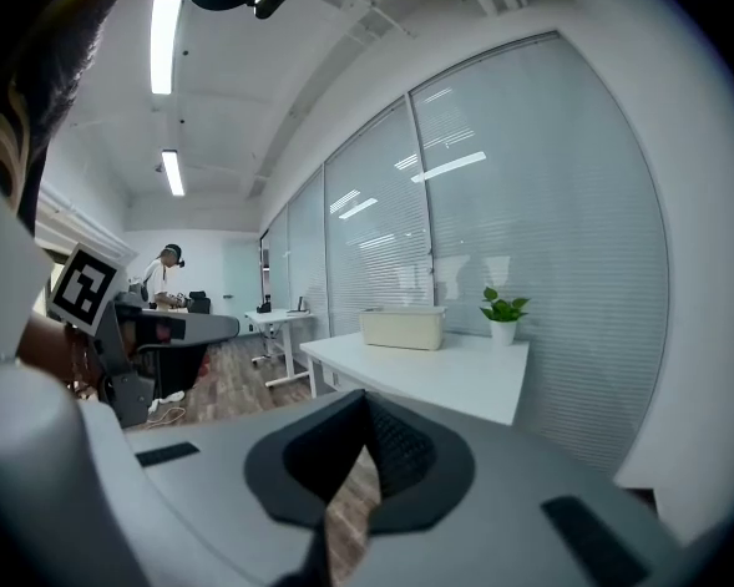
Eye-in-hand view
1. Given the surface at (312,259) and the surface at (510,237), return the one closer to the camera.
the surface at (510,237)
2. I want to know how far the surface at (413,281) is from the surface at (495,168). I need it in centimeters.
72.6cm
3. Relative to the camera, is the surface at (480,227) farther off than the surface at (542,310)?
yep
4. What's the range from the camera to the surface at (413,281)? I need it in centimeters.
107.9cm
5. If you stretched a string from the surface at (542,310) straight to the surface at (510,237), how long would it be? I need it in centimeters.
34.3cm
